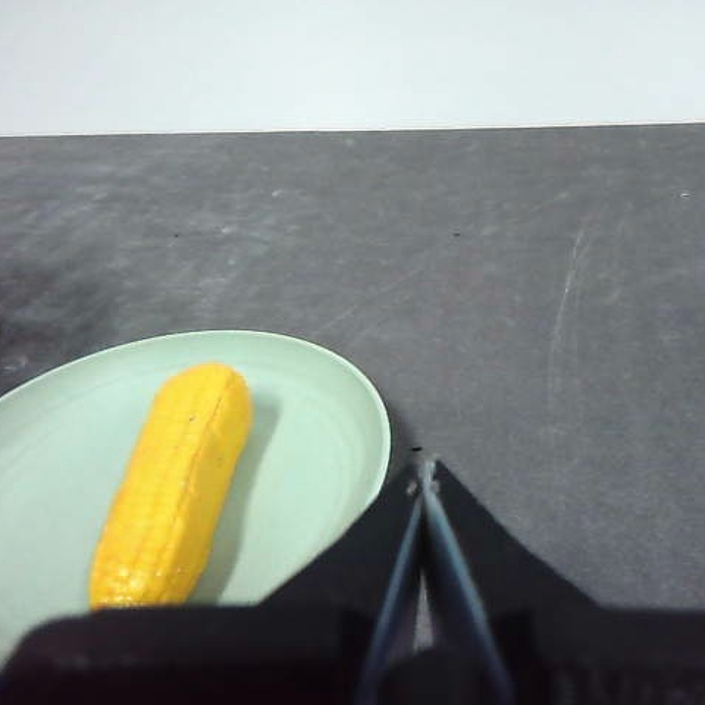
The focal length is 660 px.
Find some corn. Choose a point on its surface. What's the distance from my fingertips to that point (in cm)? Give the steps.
Where the fingertips would meet: pixel (424, 478), depth ~ 13.4 cm
Corn: pixel (153, 550), depth ~ 22.6 cm
Forward = object depth - fingertip depth = 22.6 - 13.4 = 9.2 cm
Right of the fingertips ~ -9.2 cm
Down from the fingertips ~ 4.2 cm
Distance = sqrt(forward**2 + right**2 + down**2) = sqrt(9.2**2 + (-9.2)**2 + 4.2**2) = 13.7 cm
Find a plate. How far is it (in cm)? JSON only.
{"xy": [35, 463], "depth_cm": 30.9}
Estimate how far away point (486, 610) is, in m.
0.078
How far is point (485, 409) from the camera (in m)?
0.337
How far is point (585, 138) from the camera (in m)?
0.702
